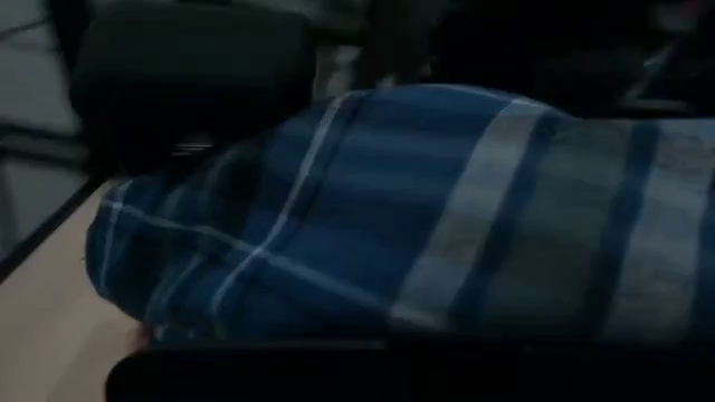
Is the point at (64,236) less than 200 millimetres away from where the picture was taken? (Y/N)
N
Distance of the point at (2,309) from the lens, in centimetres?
~38.6 centimetres
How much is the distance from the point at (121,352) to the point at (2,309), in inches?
~5.4 inches
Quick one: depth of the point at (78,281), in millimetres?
~430 millimetres
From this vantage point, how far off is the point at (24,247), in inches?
~17.7 inches
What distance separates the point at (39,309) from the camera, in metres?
~0.394 metres
